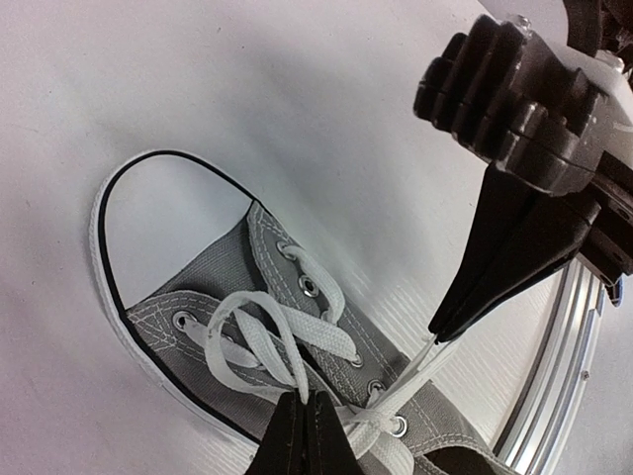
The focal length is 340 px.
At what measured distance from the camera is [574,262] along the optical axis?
0.295m

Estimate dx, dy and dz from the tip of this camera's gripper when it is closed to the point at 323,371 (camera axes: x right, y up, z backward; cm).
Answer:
(0.5, 0.3, -1.7)

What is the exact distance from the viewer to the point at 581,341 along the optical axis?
0.860ft

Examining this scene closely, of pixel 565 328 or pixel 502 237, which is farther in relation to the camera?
pixel 565 328

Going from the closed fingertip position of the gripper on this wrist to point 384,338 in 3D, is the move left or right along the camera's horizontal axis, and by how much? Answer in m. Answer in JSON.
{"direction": "right", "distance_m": 0.032}

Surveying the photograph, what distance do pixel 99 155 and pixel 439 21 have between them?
1.283 feet

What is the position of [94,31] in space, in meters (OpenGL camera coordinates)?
(-0.146, 0.137, -0.170)

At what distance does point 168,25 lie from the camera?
0.633 ft

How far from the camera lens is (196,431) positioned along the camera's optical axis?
13.7 centimetres

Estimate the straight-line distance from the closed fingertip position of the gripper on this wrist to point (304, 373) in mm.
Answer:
9

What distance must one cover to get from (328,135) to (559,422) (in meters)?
0.330

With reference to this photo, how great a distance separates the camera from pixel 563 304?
0.879ft

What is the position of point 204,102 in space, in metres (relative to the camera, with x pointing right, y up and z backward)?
(-0.063, 0.078, -0.187)

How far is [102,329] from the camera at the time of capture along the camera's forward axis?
134 millimetres

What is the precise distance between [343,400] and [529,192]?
0.331 ft

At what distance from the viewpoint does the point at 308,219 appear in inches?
7.56

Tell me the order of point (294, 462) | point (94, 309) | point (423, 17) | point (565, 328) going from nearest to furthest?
point (294, 462) → point (94, 309) → point (565, 328) → point (423, 17)

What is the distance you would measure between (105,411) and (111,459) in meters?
0.026

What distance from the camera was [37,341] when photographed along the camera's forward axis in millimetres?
119

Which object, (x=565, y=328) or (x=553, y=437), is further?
(x=565, y=328)

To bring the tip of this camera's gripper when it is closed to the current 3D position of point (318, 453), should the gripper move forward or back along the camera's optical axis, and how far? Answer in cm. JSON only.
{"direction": "back", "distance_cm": 3.2}

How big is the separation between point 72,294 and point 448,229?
0.791 feet

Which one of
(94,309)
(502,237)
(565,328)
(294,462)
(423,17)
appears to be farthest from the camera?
(423,17)

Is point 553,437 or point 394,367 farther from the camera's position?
point 553,437

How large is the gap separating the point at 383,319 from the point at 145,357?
133 millimetres

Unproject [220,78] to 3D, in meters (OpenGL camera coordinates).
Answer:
(-0.056, 0.098, -0.196)

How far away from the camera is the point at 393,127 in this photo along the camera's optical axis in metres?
0.241
